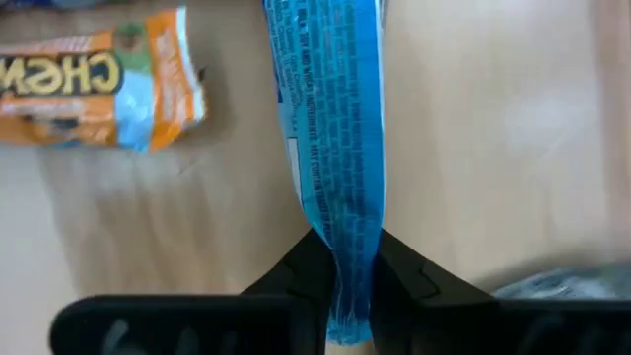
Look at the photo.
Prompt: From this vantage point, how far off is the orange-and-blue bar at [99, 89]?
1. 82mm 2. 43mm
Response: 1. 82mm

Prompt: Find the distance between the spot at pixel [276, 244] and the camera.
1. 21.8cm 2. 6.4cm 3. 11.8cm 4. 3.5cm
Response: 3. 11.8cm

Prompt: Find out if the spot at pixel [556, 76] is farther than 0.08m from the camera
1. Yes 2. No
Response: 1. Yes

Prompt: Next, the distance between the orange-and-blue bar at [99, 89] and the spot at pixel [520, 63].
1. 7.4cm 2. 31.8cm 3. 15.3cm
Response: 3. 15.3cm

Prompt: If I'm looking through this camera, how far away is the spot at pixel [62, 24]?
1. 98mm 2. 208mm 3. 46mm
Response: 1. 98mm

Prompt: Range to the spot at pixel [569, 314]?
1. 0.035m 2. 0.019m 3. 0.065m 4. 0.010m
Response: 1. 0.035m

